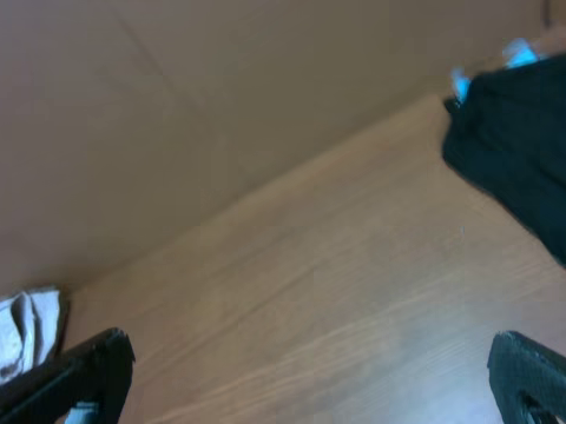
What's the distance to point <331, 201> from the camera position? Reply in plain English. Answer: The camera sees point <331, 201> at a depth of 26.8 in.
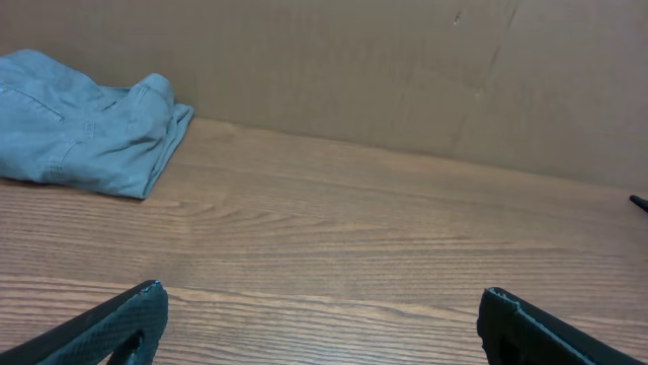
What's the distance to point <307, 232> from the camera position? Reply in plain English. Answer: The camera sees point <307, 232> at a depth of 15.1 in.
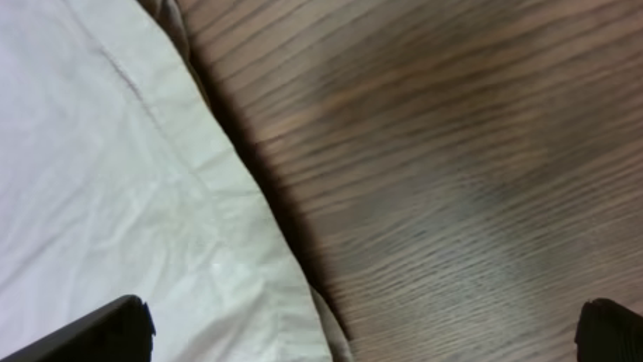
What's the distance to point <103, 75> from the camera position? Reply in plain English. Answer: The camera sees point <103, 75> at a depth of 9.2 in.
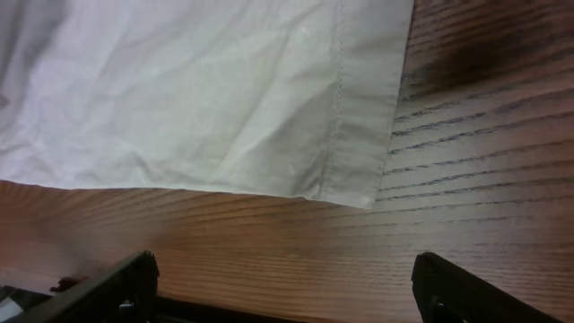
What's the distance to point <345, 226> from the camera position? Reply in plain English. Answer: The camera sees point <345, 226> at a depth of 7.1 in.
